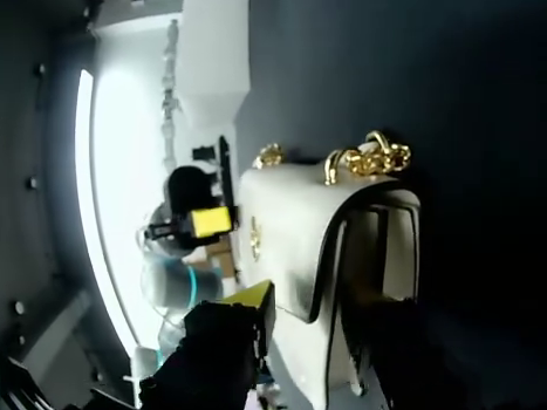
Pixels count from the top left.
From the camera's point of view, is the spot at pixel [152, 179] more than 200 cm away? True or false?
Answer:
True.
